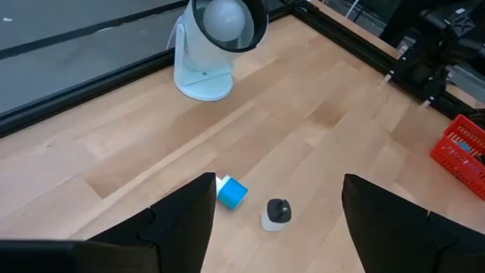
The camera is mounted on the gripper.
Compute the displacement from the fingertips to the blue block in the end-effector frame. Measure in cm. left by 3.5 centimeters, down by 13.7 centimeters and forward by 21.9 centimeters
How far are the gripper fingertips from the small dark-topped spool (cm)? ~25.6 centimeters
